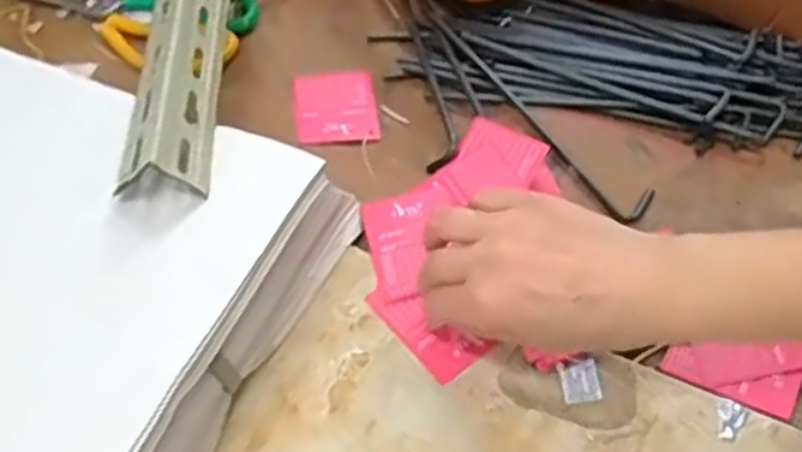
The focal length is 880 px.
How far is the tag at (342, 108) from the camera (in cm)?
61.1
